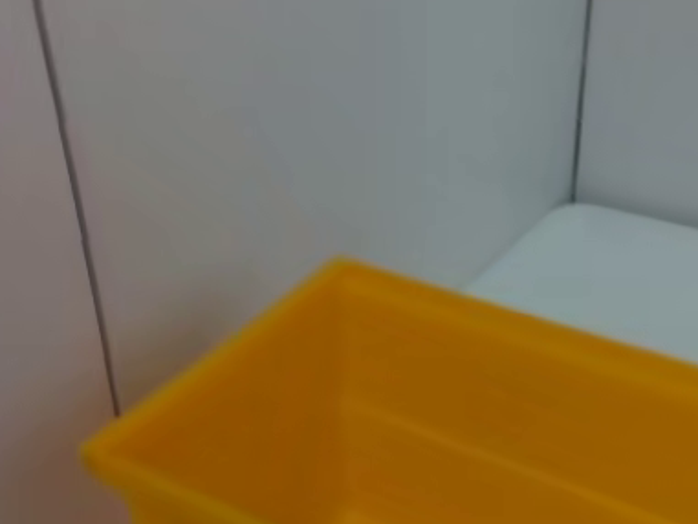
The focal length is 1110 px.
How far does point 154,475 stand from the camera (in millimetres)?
326

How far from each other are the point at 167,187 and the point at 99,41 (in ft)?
0.208

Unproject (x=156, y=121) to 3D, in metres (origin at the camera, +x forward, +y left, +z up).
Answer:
(0.396, 0.068, 0.049)

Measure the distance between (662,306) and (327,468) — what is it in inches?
9.83

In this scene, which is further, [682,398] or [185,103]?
[185,103]

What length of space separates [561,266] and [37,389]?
0.358 metres

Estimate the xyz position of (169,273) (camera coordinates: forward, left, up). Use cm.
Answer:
(42.2, 6.8, -0.5)

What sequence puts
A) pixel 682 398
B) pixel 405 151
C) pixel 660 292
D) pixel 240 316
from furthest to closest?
pixel 660 292 > pixel 405 151 > pixel 240 316 > pixel 682 398

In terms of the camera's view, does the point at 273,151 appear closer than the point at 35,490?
No

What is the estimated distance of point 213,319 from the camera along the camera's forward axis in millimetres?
451

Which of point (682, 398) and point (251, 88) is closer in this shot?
point (682, 398)

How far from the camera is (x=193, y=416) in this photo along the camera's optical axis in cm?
36.7

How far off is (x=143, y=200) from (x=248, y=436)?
0.093 metres

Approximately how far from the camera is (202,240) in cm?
43.3

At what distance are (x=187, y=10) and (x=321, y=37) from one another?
82 millimetres

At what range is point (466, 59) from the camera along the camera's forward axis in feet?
1.863

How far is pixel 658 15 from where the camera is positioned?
653mm

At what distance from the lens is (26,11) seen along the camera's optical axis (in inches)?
13.35

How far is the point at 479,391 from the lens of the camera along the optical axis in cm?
40.4

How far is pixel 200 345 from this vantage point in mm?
448

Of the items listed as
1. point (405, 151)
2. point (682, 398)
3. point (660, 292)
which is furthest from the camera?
point (660, 292)

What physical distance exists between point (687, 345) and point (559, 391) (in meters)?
0.219

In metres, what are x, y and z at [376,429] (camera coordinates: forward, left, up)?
(0.440, -0.011, -0.067)
